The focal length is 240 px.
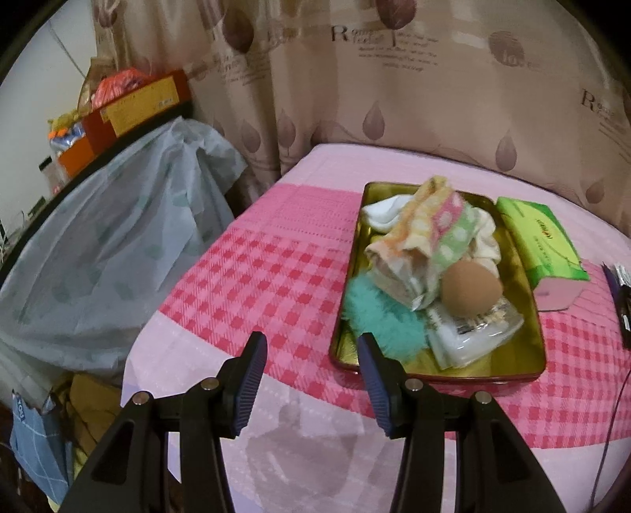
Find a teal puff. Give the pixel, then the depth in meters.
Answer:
[378,315], 0.179 meters

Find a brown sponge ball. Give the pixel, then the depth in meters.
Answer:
(469, 287), 0.141 meters

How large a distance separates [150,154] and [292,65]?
1.475ft

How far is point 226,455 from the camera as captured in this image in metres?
0.15

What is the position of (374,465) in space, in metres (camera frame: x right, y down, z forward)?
(0.047, 0.143, 0.131)

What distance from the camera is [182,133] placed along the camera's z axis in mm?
565

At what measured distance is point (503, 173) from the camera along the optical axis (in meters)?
0.36

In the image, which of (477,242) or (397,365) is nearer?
(397,365)

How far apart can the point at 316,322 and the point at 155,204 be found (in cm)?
61.7

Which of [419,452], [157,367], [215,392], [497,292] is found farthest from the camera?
[157,367]

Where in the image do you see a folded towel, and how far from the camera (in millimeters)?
(426, 245), 154 millimeters

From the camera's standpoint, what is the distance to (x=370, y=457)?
13.6 centimetres

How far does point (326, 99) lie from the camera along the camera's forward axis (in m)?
0.45

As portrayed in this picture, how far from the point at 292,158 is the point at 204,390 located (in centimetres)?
53.6

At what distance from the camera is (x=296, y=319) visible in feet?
0.75

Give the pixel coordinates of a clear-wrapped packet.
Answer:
[473,336]

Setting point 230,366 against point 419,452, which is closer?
point 419,452

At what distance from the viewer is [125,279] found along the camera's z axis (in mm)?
531

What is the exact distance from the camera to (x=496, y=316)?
0.15 m

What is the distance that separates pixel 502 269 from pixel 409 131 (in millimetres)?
347

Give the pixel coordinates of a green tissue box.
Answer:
(540, 240)

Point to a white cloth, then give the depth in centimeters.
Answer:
(380, 213), 23.7 centimeters

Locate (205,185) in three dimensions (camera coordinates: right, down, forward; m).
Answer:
(-0.330, -0.265, 0.667)
